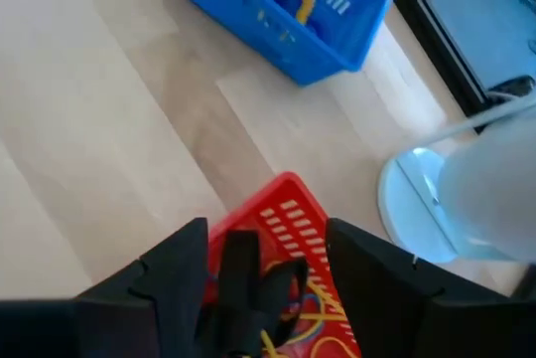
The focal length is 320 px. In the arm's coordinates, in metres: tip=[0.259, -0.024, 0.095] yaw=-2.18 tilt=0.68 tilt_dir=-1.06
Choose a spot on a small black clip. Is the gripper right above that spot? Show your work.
Small black clip: pixel (247, 288)
Where the gripper would land: (198, 244)
Error right in the image ≈ 0.022 m
Error up in the image ≈ -0.025 m
Image right, in the arm's axes = (cos(yaw), sin(yaw)) = (cos(-2.18), sin(-2.18)) = (-0.572, -0.820)
Image up, in the arm's axes = (-sin(yaw), cos(yaw)) = (0.820, -0.572)
Move = error right × image right + error up × image up = 0.022 × (-0.572, -0.820) + (-0.025) × (0.820, -0.572) = (-0.033, -0.004) m
Goal = tip + move = (0.259, -0.024) + (-0.033, -0.004) = (0.226, -0.028) m
Length of the move = √((-0.033)² + (-0.004)²) = 0.033 m
Lined up (within 0.02 m)? 0.033 ≥ 0.02, so no
